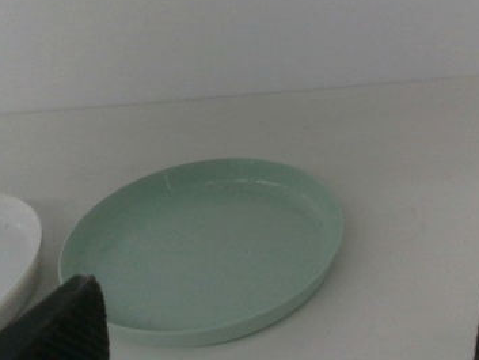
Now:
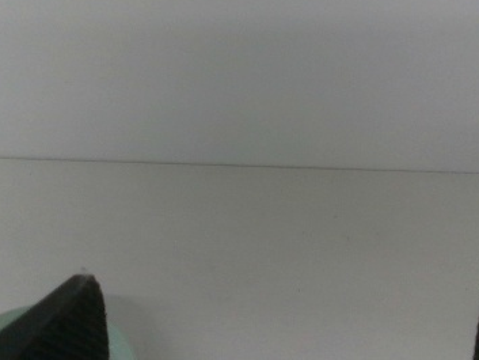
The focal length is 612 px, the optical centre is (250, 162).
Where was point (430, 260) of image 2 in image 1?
[344, 136]
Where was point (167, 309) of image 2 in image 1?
[62, 197]
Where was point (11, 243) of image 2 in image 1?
out of view
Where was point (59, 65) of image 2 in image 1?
out of view
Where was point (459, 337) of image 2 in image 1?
[376, 180]
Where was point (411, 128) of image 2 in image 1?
[316, 31]
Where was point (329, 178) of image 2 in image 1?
[240, 99]
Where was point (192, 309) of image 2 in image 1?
[90, 194]
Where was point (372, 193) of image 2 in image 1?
[284, 104]
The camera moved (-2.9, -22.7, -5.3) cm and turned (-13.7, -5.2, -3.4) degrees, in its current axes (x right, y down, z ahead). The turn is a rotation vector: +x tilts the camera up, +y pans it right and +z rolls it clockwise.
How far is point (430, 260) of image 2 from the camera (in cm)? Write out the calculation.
Match in image 1: (344, 136)
Lens distortion: small
With the camera's turn undone = (344, 136) rotated by (13.7, 5.2, 3.4) degrees = (413, -9)
Shift in y = -9 - 260 = -269 px
Pixels from centre = -9 - 162 = -171 px
Depth = (focal length · move down - pixels from centre · move ahead) / shift = (612 · (-22.7) - (-171) · (-5.3)) / (-269) = (-13892.4 - 906.3) / (-269) = -14798.7 / (-269) = 55.0 cm
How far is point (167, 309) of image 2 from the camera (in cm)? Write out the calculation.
Match in image 1: (62, 197)
Lens distortion: small
With the camera's turn undone = (62, 197) rotated by (13.7, 5.2, 3.4) degrees = (121, 41)
Shift in y = 41 - 309 = -268 px
Pixels from centre = 41 - 162 = -121 px
Depth = (focal length · move down - pixels from centre · move ahead) / shift = (612 · (-22.7) - (-121) · (-5.3)) / (-268) = (-13892.4 - 641.3) / (-268) = -14533.7 / (-268) = 54.2 cm
